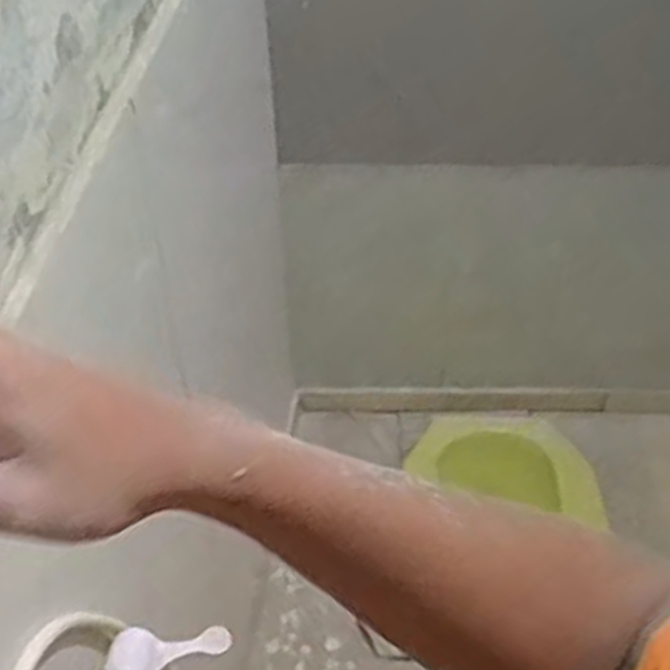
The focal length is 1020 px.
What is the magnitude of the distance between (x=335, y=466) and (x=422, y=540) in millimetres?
49

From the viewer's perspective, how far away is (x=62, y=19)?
781 millimetres

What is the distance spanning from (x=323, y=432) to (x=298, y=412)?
0.06m

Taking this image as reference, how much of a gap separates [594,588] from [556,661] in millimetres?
36

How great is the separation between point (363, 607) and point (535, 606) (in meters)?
0.08

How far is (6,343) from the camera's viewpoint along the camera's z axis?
40.2 cm

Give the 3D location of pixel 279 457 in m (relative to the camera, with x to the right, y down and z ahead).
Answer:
(-0.023, 0.052, 0.431)

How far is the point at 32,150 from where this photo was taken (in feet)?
2.44

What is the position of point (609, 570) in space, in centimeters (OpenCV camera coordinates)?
(12.2, 10.5, 45.0)

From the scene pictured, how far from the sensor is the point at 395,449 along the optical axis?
78.49 inches

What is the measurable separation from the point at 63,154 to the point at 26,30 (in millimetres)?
103

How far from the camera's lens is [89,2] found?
32.94 inches

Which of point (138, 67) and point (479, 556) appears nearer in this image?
point (479, 556)

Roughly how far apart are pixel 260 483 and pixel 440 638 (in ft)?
0.36

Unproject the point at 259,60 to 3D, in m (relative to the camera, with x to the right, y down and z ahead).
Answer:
(-0.109, -0.395, 1.501)

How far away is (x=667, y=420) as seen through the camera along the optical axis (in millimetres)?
2147

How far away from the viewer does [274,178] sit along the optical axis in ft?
5.38

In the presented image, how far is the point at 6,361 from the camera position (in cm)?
39.8

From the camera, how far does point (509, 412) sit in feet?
6.34
